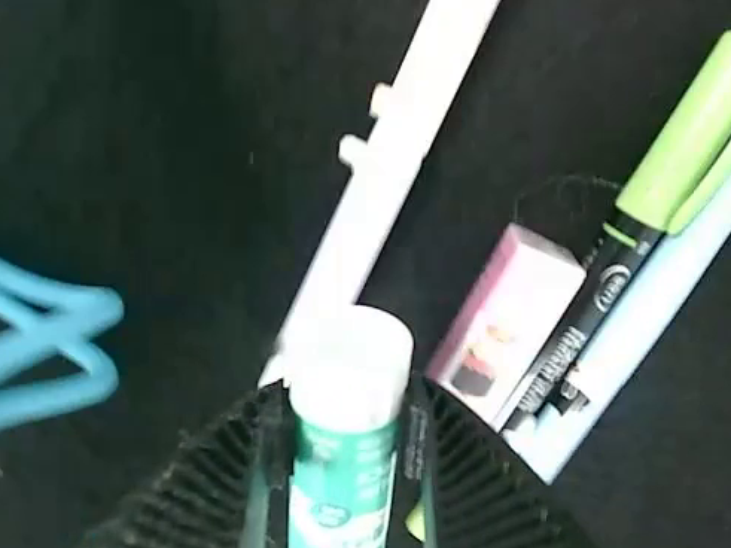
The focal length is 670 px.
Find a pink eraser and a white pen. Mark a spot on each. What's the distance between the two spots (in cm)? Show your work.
Pink eraser: at (502, 319), depth ≈ 15.1 cm
White pen: at (399, 157), depth ≈ 14.2 cm
Difference across the image ≈ 4.1 cm
Depth difference = 15.1 - 14.2 = 0.9 cm
Straight-line distance = sqrt(difference across the image^2 + depth difference^2) = sqrt(4.1^2 + 0.9^2) = 4.2 cm
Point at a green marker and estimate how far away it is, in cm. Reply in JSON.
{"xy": [673, 171], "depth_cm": 14.2}
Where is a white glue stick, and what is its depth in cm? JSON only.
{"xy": [343, 511], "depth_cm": 12.9}
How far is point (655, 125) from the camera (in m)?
0.147
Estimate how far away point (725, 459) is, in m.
0.183
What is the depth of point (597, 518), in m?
0.194
